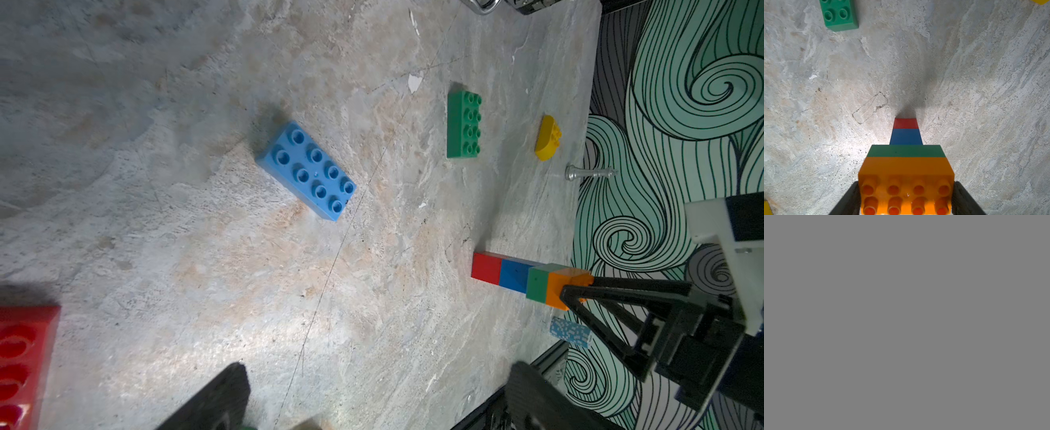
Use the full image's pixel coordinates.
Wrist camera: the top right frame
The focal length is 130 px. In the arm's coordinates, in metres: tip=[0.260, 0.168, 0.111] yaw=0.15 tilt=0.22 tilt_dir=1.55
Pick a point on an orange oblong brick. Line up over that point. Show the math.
Orange oblong brick: pixel (906, 187)
Spot straight below the gripper: (906, 190)
Error right in the picture ~ 0.000 m
Error up in the picture ~ 0.006 m
Picture right, in the arm's axes = (cos(yaw), sin(yaw)) = (cos(0.15), sin(0.15)) = (0.989, 0.149)
Picture up, in the arm's axes = (-sin(yaw), cos(yaw)) = (-0.149, 0.989)
Move = error right * picture right + error up * picture up = 0.000 * (0.989, 0.149) + 0.006 * (-0.149, 0.989) = (-0.001, 0.006) m
New position = tip + move = (0.260, 0.168) + (-0.001, 0.006) = (0.259, 0.174) m
Length of the move = sqrt((-0.001)**2 + 0.006**2) = 0.006 m
Lined up to begin with (within 0.02 m)? 0.006 < 0.02, so yes
